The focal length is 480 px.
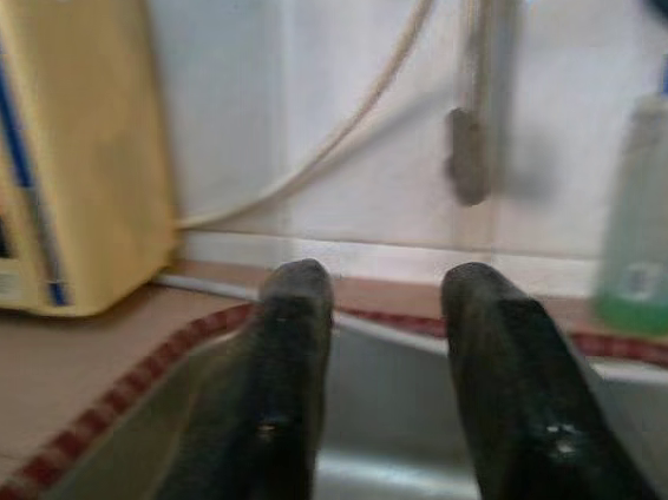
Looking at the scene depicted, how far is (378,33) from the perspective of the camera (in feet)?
1.24

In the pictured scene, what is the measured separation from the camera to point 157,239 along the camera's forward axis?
0.42 metres

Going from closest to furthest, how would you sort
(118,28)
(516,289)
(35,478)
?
(516,289) < (35,478) < (118,28)

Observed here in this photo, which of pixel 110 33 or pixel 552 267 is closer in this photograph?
pixel 110 33

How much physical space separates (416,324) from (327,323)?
29.3 cm

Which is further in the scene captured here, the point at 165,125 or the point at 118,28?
the point at 165,125

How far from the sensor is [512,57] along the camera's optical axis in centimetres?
35.3

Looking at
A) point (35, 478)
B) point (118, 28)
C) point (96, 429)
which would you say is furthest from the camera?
point (118, 28)

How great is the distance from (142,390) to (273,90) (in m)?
0.26

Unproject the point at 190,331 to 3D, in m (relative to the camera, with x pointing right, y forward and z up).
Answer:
(-0.111, 0.364, -0.063)

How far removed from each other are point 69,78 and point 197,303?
19.1 cm

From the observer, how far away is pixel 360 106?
15.59 inches

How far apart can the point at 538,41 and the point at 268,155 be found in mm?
237

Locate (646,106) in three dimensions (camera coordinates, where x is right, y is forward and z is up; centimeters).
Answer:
(20.9, 31.5, 9.6)

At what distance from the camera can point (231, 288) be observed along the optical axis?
0.41 m

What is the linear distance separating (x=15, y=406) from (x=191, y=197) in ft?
0.78

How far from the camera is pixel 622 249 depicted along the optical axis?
339 mm

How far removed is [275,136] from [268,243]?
0.10 m

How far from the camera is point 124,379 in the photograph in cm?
30.7

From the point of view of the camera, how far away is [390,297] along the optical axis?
0.41m

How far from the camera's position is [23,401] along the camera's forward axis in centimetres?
28.8

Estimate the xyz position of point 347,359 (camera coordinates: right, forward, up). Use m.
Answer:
(0.010, 0.373, -0.086)

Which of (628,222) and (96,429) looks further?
(628,222)
